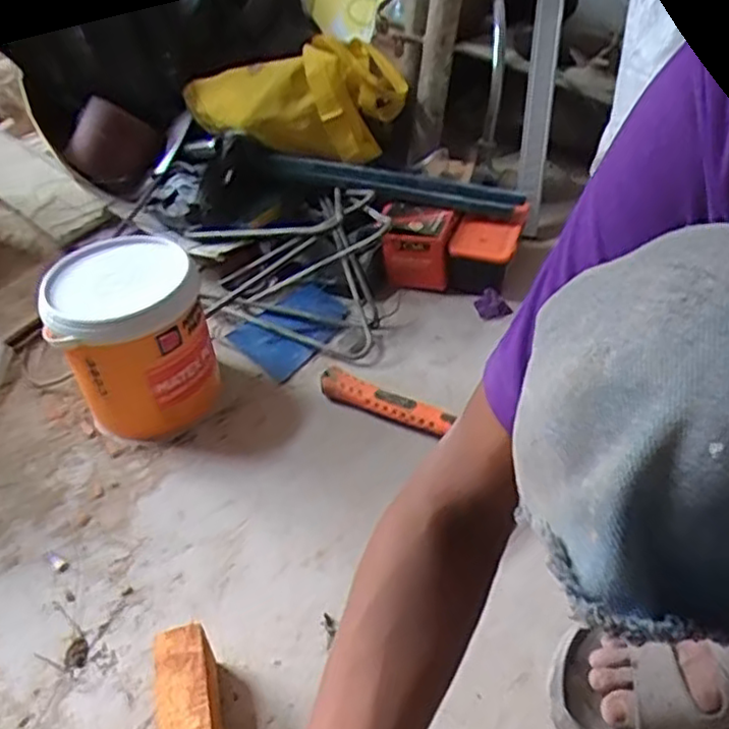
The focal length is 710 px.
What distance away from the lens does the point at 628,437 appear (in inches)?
7.84

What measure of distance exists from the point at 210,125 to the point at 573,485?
916mm

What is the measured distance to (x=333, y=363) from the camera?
83.0 cm

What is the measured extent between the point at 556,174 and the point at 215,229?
22.88 inches

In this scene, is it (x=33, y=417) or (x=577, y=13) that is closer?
(x=33, y=417)

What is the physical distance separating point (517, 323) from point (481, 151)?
0.782m

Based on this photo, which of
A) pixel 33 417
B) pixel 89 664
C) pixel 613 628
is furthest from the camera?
pixel 33 417

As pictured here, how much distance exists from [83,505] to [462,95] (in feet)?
2.873

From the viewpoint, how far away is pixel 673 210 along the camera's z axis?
0.284 m

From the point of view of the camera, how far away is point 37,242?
3.516 ft

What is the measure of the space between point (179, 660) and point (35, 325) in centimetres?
53.7

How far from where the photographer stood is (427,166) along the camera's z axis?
953 millimetres

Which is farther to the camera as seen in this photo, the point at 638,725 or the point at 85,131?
the point at 85,131

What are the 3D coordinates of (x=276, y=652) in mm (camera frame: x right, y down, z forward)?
(-73, 238, 590)

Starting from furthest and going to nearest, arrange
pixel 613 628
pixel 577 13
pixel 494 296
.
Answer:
pixel 577 13 → pixel 494 296 → pixel 613 628

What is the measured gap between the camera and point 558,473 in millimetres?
224

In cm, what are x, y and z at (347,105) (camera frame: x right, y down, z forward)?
(-2.2, -34.5, 95.0)

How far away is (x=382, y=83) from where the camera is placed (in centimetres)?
100.1

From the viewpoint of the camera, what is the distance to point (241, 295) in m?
0.887

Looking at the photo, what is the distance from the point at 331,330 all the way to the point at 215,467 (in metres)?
0.233

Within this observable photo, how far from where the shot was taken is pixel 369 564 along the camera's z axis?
41.4 cm

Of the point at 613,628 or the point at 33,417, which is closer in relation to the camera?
the point at 613,628

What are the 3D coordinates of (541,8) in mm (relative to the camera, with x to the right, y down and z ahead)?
(232, -468, 936)
